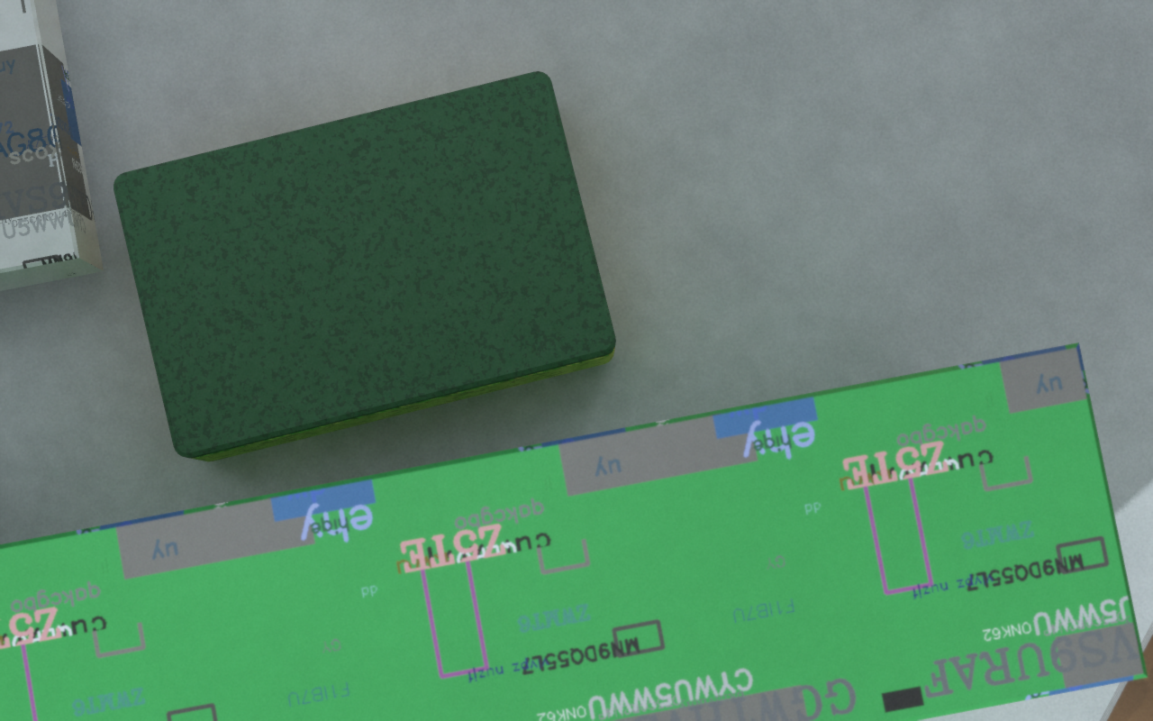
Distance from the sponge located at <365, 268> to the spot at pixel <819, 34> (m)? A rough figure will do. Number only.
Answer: 0.13
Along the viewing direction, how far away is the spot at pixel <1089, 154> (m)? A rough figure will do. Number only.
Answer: 0.53
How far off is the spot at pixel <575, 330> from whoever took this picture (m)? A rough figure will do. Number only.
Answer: 0.50
